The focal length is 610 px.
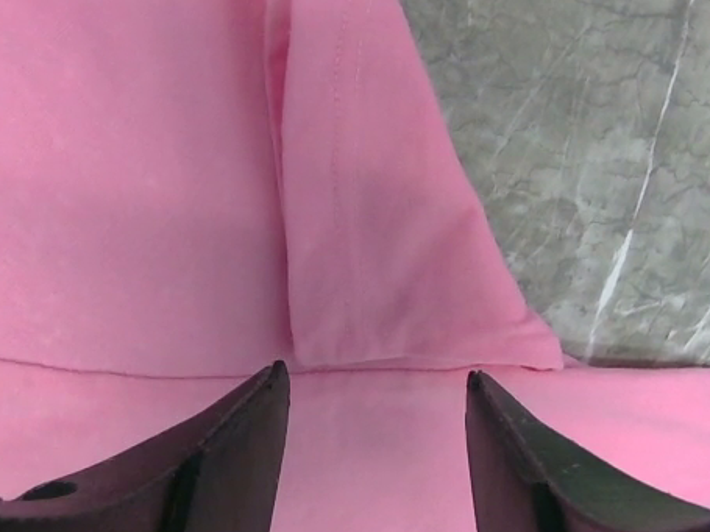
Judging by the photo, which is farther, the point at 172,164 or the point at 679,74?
the point at 679,74

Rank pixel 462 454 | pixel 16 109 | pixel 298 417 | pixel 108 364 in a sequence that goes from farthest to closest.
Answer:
pixel 462 454, pixel 298 417, pixel 108 364, pixel 16 109

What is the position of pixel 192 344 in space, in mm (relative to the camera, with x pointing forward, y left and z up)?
(181, 47, -23)

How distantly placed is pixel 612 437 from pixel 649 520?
0.209 metres

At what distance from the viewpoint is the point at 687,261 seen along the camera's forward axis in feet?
0.776

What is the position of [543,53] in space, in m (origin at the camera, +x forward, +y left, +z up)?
(0.190, -0.059, 0.066)

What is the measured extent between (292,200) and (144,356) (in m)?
0.062

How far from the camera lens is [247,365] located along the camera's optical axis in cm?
18.8

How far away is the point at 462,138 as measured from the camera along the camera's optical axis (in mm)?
190

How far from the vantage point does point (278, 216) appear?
17.8 centimetres

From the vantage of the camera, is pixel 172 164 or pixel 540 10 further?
pixel 540 10

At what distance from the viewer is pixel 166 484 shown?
0.078 metres

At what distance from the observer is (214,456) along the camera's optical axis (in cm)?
9.2

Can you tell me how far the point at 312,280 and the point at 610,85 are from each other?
0.119m

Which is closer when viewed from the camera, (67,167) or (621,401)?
(67,167)

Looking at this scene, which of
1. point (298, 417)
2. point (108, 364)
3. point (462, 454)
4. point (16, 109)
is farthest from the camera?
point (462, 454)

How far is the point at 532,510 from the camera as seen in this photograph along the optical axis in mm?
71

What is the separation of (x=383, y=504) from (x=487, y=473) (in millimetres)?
123

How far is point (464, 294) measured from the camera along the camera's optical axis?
0.199 m

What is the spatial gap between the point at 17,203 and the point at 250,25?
2.86 inches

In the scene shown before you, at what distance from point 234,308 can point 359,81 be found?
0.240ft

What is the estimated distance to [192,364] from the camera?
0.183m

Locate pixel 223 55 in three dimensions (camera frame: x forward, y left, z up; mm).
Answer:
(162, 33, 53)
